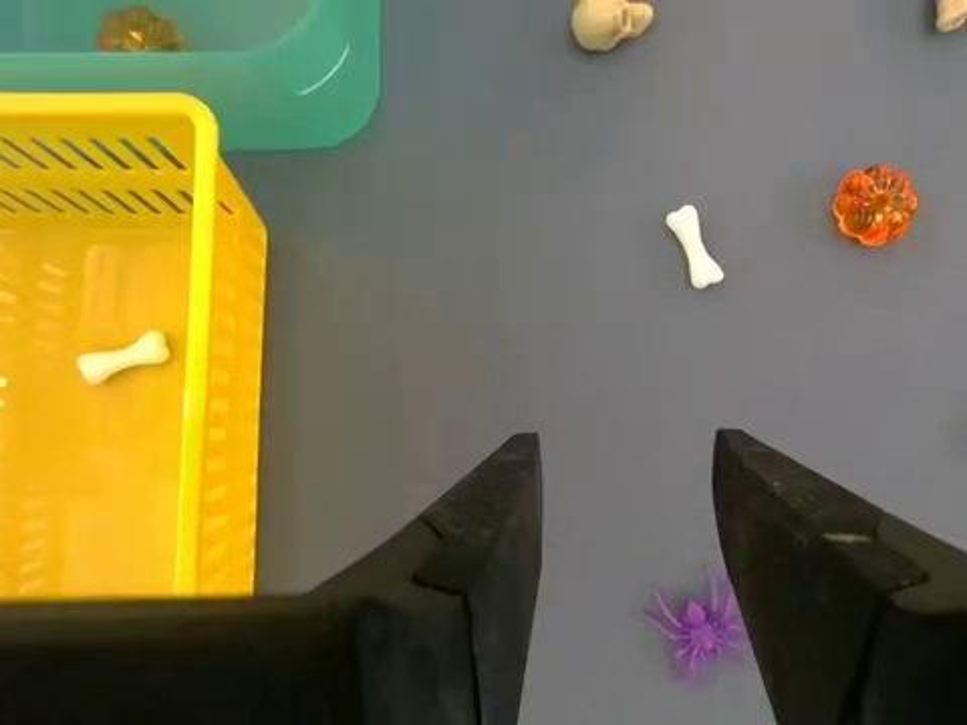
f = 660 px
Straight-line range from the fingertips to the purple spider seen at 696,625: 4.1 in.
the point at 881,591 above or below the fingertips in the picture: Below.
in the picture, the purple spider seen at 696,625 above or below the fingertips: Below.
